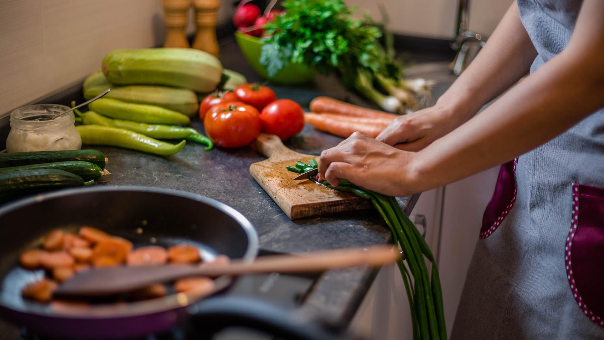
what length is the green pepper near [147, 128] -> Estimated 7.4 in.
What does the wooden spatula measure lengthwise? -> Approximately 11.4 in.
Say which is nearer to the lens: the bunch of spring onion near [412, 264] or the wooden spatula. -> The wooden spatula is in front.
